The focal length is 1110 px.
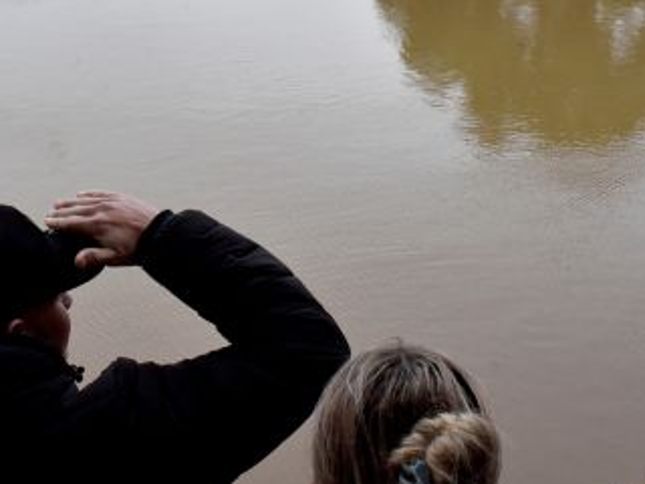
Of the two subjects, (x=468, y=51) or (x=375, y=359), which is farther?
(x=468, y=51)

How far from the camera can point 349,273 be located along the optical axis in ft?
23.6

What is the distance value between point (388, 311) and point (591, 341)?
47.1 inches

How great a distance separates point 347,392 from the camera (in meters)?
1.72

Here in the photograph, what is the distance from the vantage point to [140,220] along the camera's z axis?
1987 millimetres

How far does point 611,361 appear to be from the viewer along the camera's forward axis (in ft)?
20.2

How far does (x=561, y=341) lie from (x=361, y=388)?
4855 mm

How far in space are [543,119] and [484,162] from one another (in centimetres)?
147

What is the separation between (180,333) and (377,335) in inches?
45.5

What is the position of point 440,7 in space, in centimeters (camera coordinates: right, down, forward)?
(163, -324, 1526)

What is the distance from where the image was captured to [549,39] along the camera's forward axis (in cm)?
1346

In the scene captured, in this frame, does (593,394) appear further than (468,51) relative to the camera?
No

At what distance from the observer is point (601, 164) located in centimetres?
924

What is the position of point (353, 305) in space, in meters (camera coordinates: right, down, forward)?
(0.19, 0.39, 6.80)

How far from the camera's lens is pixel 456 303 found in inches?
268

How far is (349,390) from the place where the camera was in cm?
172

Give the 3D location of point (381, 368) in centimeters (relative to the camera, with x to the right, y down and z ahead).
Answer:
(9, 20, 175)

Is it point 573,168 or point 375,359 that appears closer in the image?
point 375,359

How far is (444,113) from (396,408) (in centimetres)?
905

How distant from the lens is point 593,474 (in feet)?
17.1

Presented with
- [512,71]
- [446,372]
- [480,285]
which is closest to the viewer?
[446,372]

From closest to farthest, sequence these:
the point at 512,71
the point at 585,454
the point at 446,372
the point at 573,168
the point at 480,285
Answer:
the point at 446,372
the point at 585,454
the point at 480,285
the point at 573,168
the point at 512,71

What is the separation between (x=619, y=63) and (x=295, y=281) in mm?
11184
